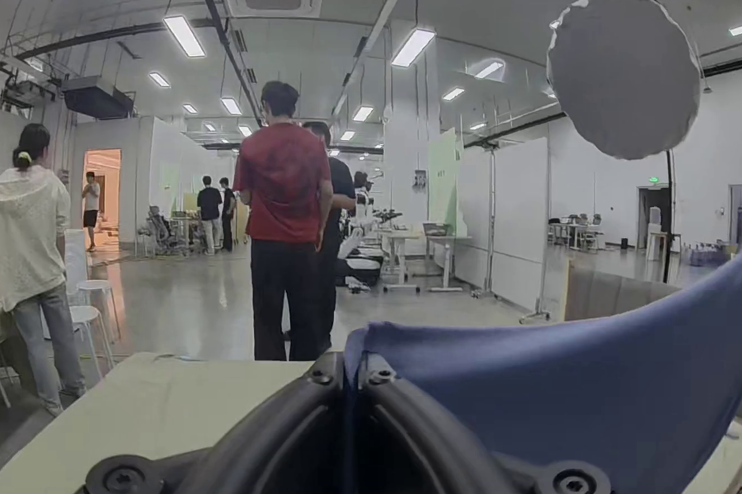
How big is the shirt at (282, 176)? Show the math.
Actual span ≈ 58.6 cm
Edge pixels: (272, 240), (291, 123)
Span in the image = √((291 − 272)² + (240 − 123)²) = 119 px
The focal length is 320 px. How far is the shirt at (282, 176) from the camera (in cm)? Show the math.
Depth = focal length × actual span / span in the image = 320 × 58.6 / 119 = 157.6 cm
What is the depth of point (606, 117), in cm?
117.3
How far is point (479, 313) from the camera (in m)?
3.077
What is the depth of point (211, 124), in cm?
789.8
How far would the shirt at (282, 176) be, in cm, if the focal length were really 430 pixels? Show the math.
Depth = focal length × actual span / span in the image = 430 × 58.6 / 119 = 211.7 cm
